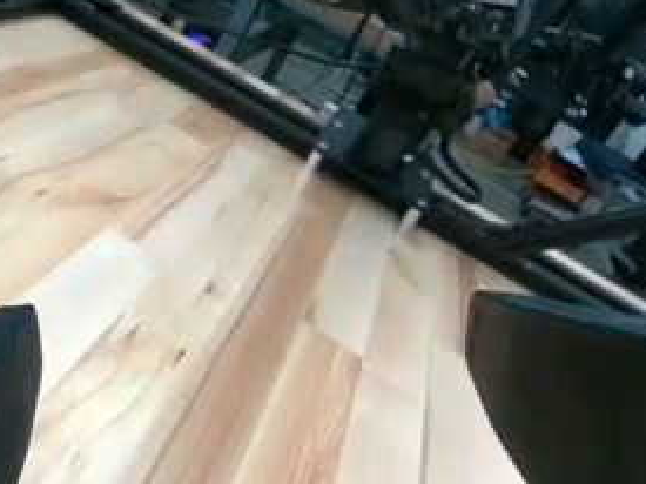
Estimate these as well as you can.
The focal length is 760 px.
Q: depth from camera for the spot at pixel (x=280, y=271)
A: Around 56.9 cm.
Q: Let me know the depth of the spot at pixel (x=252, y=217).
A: Roughly 63.8 cm.
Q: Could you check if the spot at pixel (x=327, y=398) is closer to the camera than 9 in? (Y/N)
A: N.
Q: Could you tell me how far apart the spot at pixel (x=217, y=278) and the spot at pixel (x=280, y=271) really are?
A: ~7.3 cm
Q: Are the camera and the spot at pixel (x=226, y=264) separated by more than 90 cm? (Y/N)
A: N.
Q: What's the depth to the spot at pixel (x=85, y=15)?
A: Around 80.3 cm.
